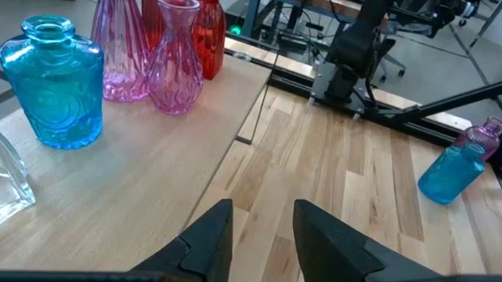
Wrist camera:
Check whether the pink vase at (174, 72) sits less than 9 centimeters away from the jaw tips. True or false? False.
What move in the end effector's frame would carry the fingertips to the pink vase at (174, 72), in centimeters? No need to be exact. 7 centimeters to the left / 4 centimeters up / 20 centimeters forward.
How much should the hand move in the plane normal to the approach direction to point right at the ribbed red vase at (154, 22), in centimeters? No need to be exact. 12 centimeters to the left / 9 centimeters up.
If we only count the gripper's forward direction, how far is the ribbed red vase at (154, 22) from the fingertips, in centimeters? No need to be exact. About 31 centimeters.
